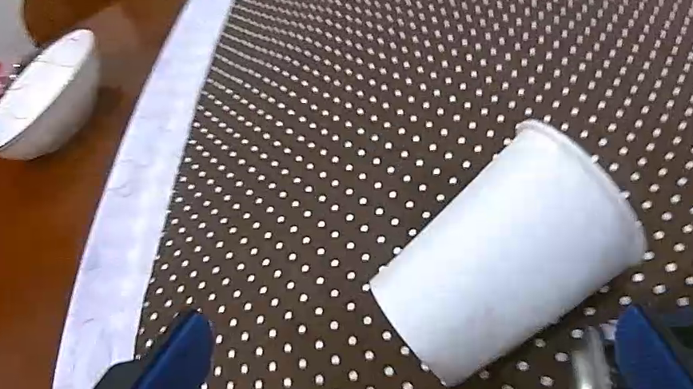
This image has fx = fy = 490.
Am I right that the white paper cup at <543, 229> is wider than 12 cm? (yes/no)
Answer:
No.
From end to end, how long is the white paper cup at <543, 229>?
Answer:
About 9.0 cm.
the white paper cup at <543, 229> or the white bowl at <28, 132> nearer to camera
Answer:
The white paper cup.
